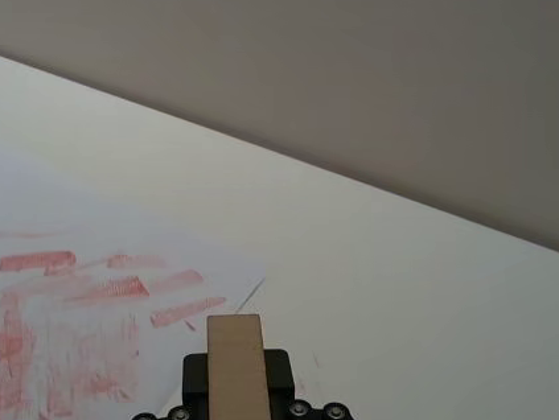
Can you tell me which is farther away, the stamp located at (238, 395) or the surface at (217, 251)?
For the stamp located at (238, 395) versus the surface at (217, 251), the deeper object is the surface at (217, 251).
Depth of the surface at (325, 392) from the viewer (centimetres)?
Measured from the camera, the surface at (325, 392) is 24.2cm away.
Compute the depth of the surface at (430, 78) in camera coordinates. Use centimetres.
Looking through the camera, the surface at (430, 78) is about 32.8cm away.
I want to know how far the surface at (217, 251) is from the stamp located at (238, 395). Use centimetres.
The vector from the surface at (217, 251) to the stamp located at (238, 395) has a length of 16.4cm.
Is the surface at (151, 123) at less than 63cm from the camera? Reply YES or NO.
YES
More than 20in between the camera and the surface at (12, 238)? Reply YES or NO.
NO
